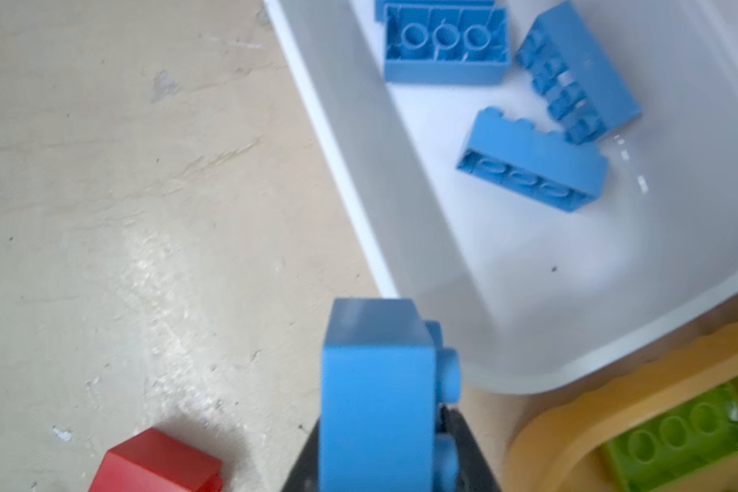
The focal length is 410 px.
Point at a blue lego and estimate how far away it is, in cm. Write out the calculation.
Position in the image: (580, 84)
Edge pixels: (536, 19), (608, 132)
Apparent span = √((608 − 536)² + (132 − 19)²) = 134 px
Actual span ≈ 6.3 cm
Depth = focal length × actual span ÷ apparent span = 410 × 6.3 ÷ 134 = 19.3 cm
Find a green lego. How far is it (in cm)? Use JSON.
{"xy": [698, 434], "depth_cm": 18.7}
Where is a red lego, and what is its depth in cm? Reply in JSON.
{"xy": [158, 482], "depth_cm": 16.1}
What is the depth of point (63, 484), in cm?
18.8
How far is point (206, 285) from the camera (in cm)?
20.7
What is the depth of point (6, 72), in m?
0.23
